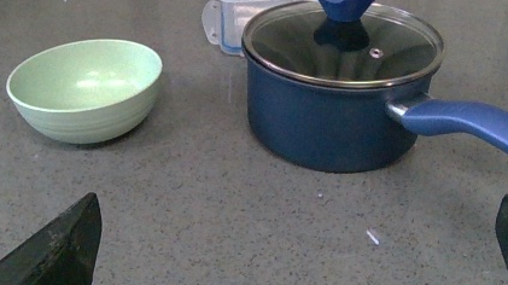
Q: 10 centimetres of clearance, enough for the green bowl?
A: no
Q: please estimate depth for the green bowl
A rough figure will do. Say it as you would aloud.
A: forty-nine centimetres
